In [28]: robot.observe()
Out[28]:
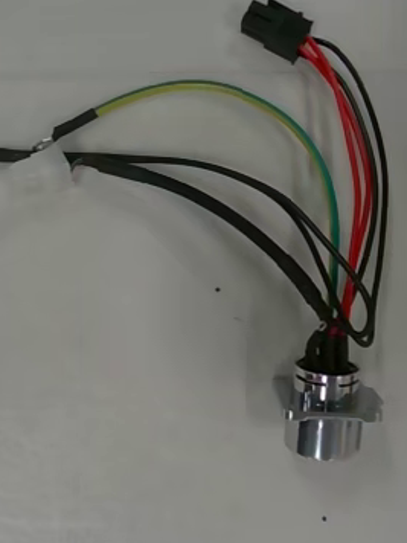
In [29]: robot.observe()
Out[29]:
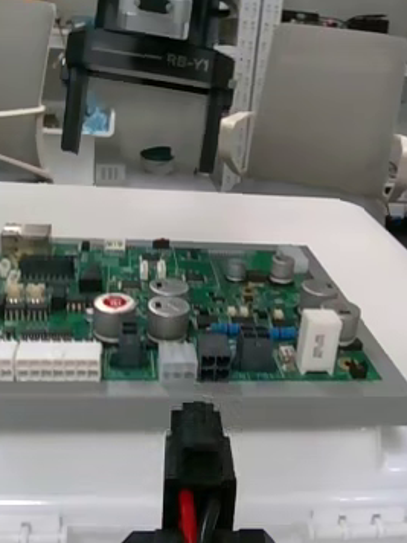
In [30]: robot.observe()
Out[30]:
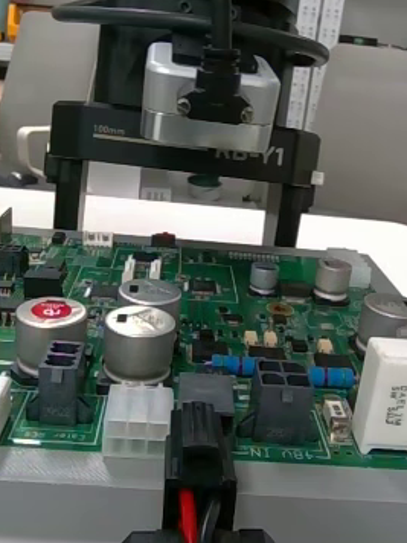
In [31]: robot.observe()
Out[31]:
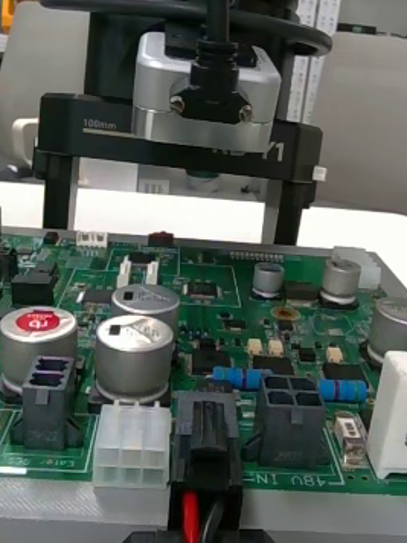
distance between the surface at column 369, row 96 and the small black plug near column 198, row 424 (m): 1.875
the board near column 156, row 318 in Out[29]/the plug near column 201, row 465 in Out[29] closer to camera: plug
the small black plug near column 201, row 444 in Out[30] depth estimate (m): 0.118
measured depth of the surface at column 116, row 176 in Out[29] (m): 2.635
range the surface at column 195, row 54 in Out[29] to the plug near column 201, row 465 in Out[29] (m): 0.336
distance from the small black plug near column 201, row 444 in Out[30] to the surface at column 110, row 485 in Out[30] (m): 0.021
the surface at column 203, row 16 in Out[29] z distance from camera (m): 0.395
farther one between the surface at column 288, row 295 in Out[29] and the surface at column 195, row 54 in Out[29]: surface at column 195, row 54 in Out[29]
